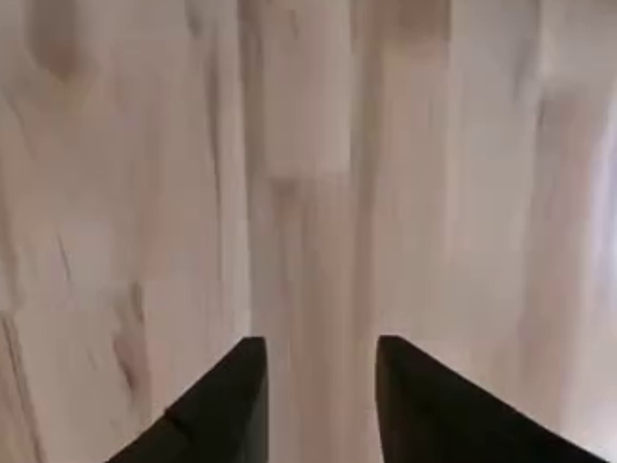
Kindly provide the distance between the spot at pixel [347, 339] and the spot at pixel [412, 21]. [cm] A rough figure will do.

14

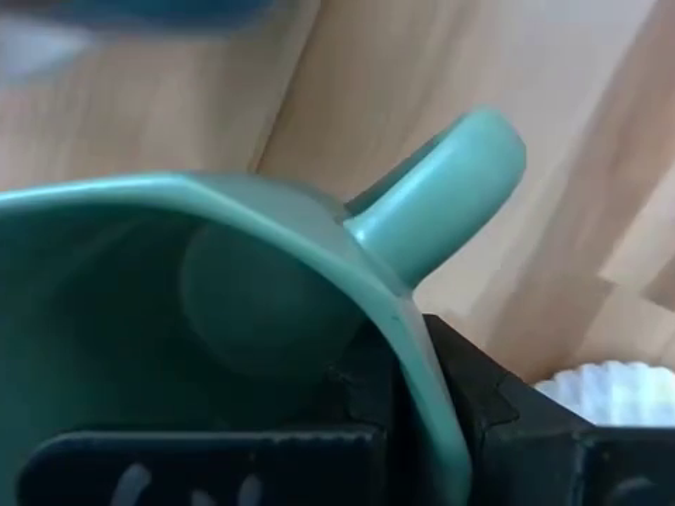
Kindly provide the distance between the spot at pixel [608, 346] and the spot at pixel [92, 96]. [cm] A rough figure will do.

25

